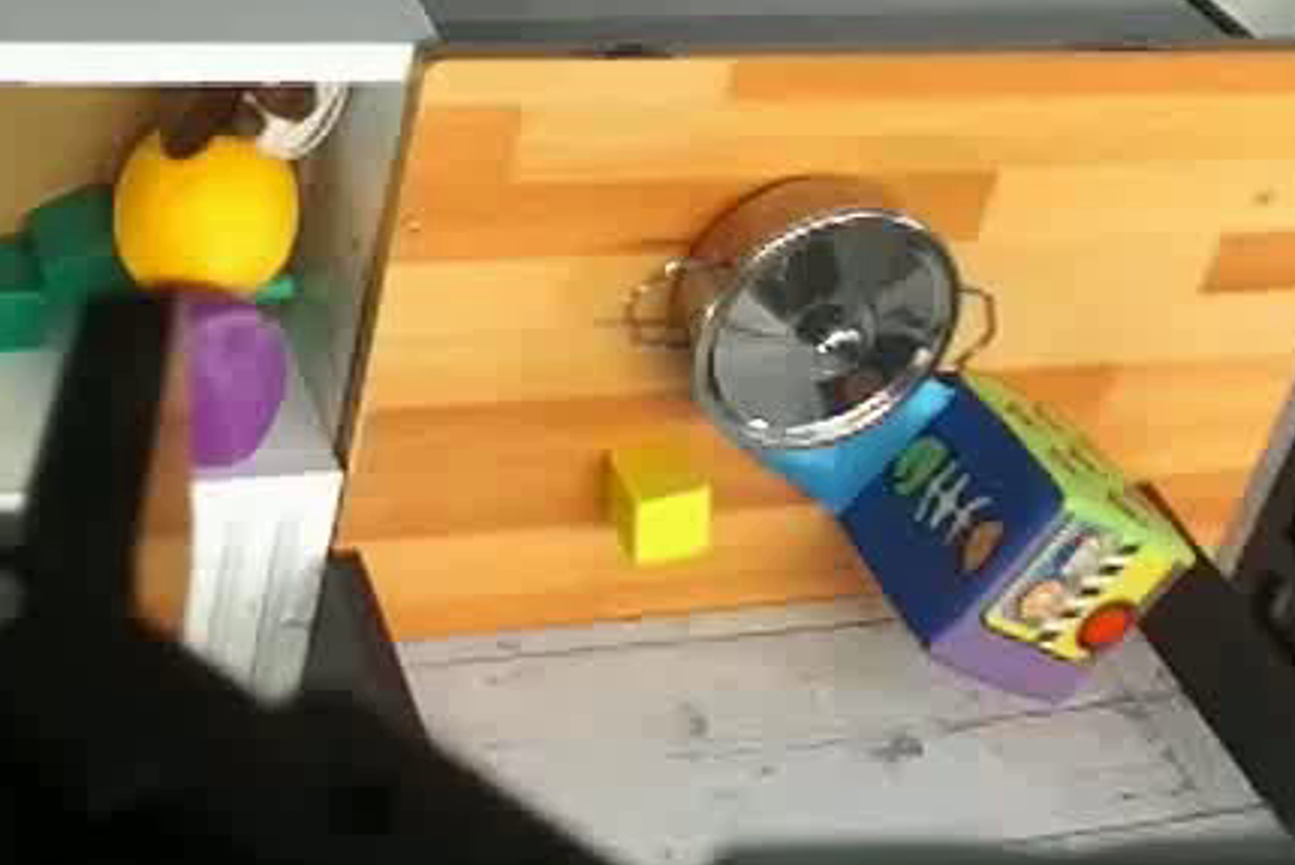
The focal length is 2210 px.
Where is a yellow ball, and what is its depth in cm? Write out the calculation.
Pixel: (200, 206)
Edge pixels: (115, 215), (296, 215)
Size in the image = 296 - 115 = 181 px
True size ≈ 6.3 cm
Depth = focal length × true size / size in the image = 2210 × 6.3 / 181 = 76.9 cm
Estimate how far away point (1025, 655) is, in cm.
79.3
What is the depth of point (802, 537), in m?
0.844
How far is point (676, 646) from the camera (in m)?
0.838
